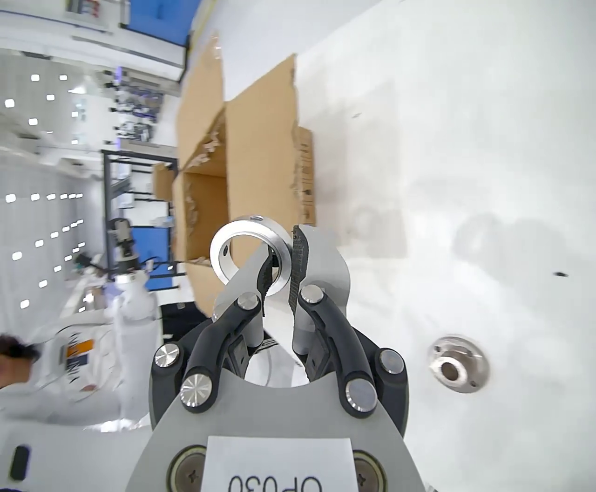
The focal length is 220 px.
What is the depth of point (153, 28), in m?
3.377
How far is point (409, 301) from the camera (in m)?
0.266
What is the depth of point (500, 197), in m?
0.191
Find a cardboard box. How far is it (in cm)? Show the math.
Location: (162, 176)
Edges: (162, 163), (162, 200)
Apparent size = 200 - 163 = 37 px
Real size: about 22.8 cm
Distance = focal length * real size / apparent size = 220 * 22.8 / 37 = 135.6 cm
